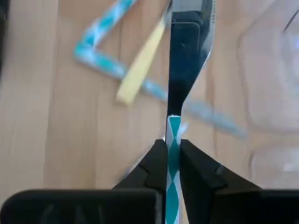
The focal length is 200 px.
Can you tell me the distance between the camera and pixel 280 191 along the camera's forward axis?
0.114 feet

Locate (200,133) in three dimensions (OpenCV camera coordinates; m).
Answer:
(0.063, 0.026, 0.246)

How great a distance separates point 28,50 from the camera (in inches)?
8.03

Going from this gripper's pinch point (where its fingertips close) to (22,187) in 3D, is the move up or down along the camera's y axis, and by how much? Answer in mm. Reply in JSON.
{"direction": "down", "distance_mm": 50}

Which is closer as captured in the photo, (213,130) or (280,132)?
(213,130)

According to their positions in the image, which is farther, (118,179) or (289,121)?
(289,121)

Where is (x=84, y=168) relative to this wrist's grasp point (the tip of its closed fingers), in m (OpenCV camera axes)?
(-0.077, 0.038, 0.092)

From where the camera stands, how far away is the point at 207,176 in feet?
0.214

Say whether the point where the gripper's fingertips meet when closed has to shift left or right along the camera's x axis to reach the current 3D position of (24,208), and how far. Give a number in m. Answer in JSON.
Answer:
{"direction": "left", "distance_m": 0.035}

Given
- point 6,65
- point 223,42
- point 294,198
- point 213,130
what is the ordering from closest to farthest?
point 294,198 < point 6,65 < point 213,130 < point 223,42

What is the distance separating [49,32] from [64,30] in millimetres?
15

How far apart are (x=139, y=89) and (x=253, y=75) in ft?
0.563

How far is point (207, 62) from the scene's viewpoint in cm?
26.5

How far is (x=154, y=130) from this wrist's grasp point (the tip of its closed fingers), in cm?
12.0

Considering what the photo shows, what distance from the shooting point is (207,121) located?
0.251 metres

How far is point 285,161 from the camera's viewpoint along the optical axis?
27.8cm

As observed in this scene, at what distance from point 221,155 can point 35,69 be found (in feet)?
0.754

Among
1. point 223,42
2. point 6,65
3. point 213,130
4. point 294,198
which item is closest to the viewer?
point 294,198

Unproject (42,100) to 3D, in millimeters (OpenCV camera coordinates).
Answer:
(-105, -11, 200)

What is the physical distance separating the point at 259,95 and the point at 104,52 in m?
0.218

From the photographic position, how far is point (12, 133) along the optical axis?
0.617 ft

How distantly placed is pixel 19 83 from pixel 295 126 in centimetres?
36.0

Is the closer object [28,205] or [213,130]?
[28,205]

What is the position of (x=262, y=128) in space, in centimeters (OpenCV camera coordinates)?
(15.5, 2.3, 27.5)

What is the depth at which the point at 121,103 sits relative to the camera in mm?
223

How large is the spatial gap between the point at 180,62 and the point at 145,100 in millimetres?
135

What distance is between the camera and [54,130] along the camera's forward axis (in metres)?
0.199
